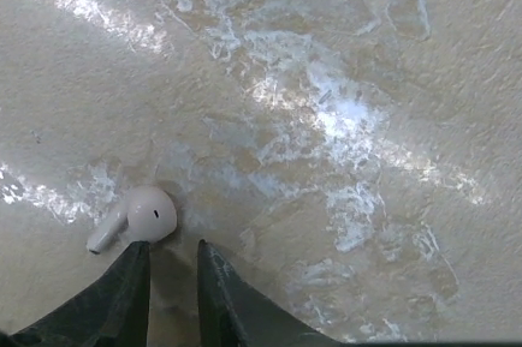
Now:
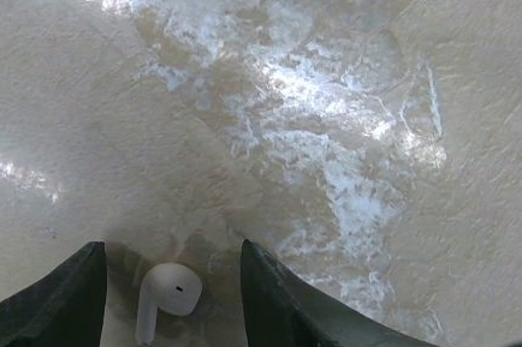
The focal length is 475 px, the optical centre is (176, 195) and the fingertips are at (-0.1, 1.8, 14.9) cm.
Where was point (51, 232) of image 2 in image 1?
[35, 137]
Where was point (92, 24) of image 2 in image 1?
out of view
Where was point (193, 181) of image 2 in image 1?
[174, 84]
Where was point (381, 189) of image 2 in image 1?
[368, 91]
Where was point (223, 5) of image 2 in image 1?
out of view
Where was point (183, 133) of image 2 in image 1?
[165, 35]
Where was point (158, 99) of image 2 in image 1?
[141, 1]
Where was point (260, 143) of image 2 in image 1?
[241, 44]
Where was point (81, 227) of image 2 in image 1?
[64, 132]
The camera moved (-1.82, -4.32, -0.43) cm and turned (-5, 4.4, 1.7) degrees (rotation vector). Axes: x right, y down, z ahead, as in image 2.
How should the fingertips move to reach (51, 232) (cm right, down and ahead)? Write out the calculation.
Match in image 1: (35, 137)
Lens distortion: small
Corrected for the turn = (35, 137) rotated by (5, -4.4, -1.7) degrees = (-10, 97)
Disparity in y = 97 − 232 = -135 px
Pixels from centre = 97 − 195 = -98 px
Depth = (focal length × move down − pixels from centre × move ahead) ÷ disparity = (475 × (-4.32) − (-98) × (-0.43)) ÷ (-135) = (-2052 − 42.14) ÷ (-135) = -2094.14 ÷ (-135) = 15.5 cm
Right of the camera = (x − centre x) × depth ÷ focal length = (51 − 176) × 15.5 ÷ 475 = -4.1 cm
Down from the camera = (y − centre y) × depth ÷ focal length = (232 − 195) × 15.5 ÷ 475 = 1.2 cm
Offset = (right, down, depth) − fingertips = (-4.1, 1.2, 15.5) − (-0.1, 1.8, 14.9) = (-4.0, -0.6, 0.6) cm
Between the fingers? maybe
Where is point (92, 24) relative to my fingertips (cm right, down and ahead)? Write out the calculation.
Match in image 1: out of view, so can't triangulate
Depth by eye ≈ 14.1 cm
Right of the camera = (x − centre x) × depth ÷ focal length = (92 − 176) × 14.1 ÷ 475 = -2.5 cm
Down from the camera = (y − centre y) × depth ÷ focal length = (24 − 195) × 14.1 ÷ 475 = -5.1 cm
Offset = (right, down, depth) − fingertips = (-2.5, -5.1, 14.1) − (-0.1, 1.8, 14.9) = (-2.4, -6.9, -0.8) cm
Between the fingers? no
